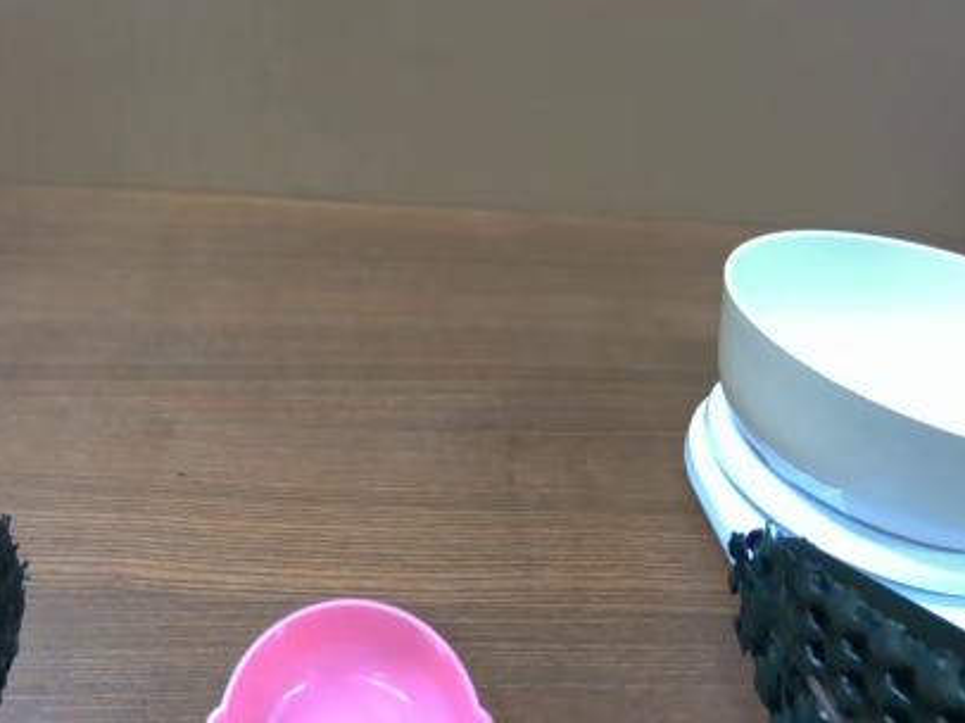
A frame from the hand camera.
Would a gripper entering from the right border of the photo reach the round plain white bowl at <944, 391> sooner than one entering from the left border? -> yes
Which way, left or right, should you tell someone standing in front of the camera and facing it to turn so the round plain white bowl at <944, 391> is straight ahead? -> left
